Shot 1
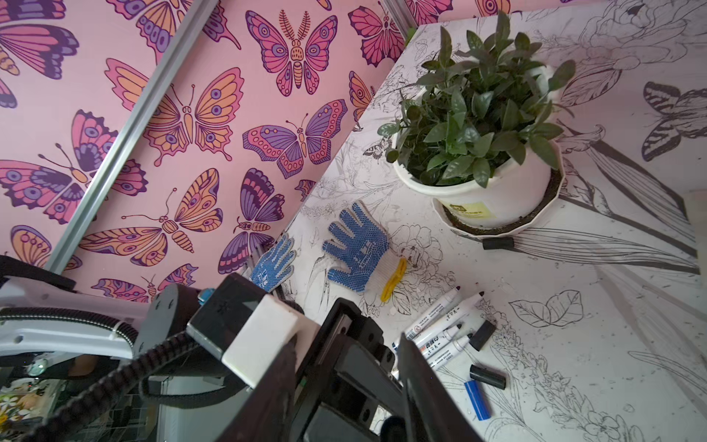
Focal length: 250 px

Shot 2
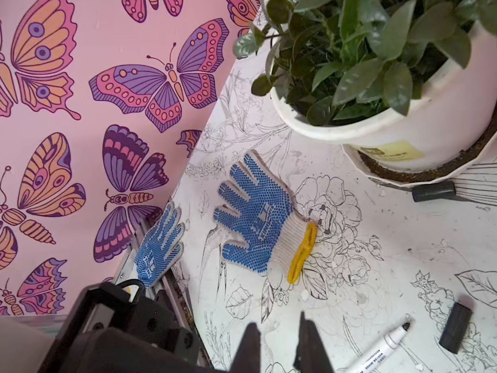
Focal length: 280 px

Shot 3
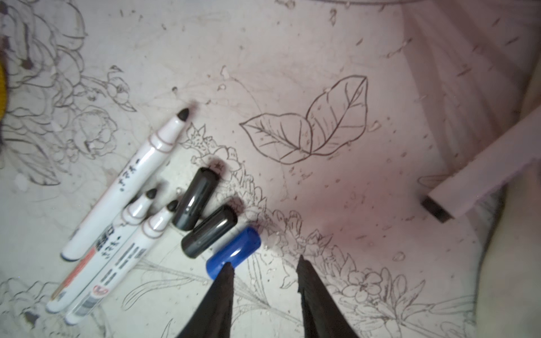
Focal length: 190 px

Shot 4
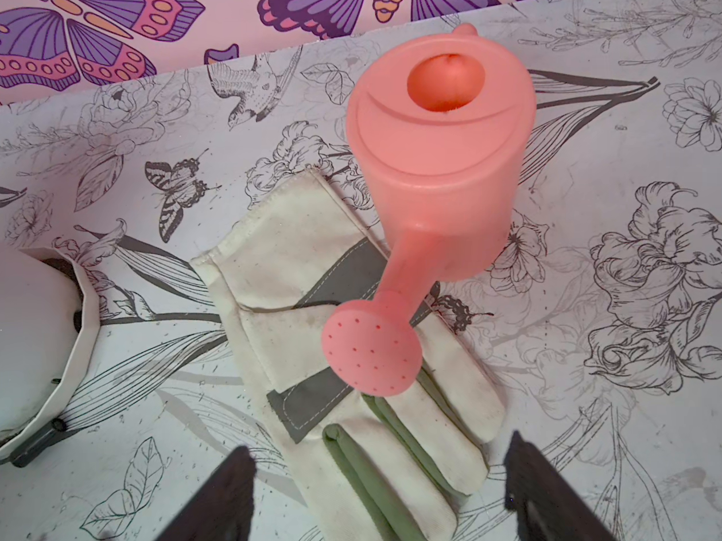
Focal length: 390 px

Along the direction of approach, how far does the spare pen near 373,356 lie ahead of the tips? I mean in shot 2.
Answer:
3.9 inches
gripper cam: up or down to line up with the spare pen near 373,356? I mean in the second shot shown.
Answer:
down
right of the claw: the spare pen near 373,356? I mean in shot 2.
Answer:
yes
